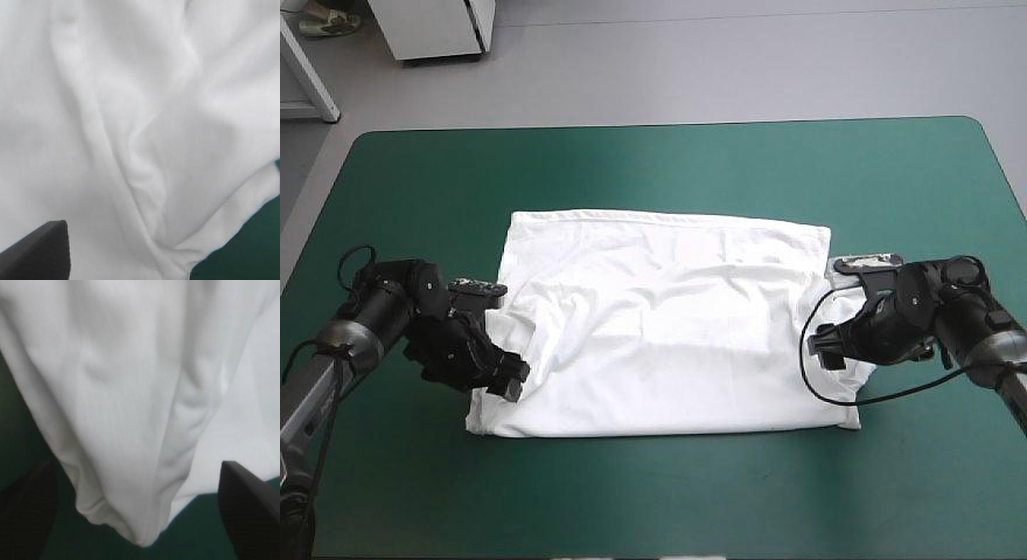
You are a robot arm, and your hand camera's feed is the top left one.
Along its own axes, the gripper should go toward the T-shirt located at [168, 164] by 0.009 meters to the left and 0.002 meters up.
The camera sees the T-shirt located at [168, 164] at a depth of 0.188 meters.
